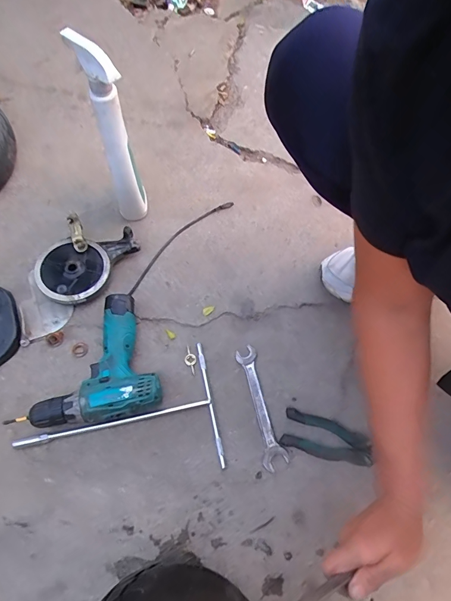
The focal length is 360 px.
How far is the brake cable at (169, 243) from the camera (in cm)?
69.1
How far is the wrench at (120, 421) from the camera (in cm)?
54.4
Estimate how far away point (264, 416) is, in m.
0.565
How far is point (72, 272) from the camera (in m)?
0.604
